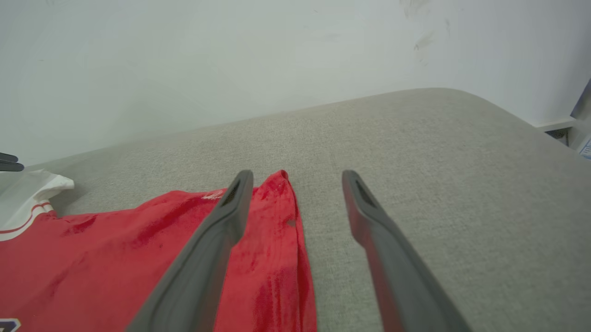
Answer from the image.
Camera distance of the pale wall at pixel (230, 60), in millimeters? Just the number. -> 505
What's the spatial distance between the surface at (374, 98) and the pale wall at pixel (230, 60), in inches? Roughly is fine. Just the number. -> 13
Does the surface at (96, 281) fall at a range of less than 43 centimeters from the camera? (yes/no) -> Yes.
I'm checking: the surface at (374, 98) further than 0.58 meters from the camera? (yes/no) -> No.
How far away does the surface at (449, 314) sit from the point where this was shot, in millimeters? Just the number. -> 53
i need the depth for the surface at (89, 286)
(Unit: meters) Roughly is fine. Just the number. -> 0.17
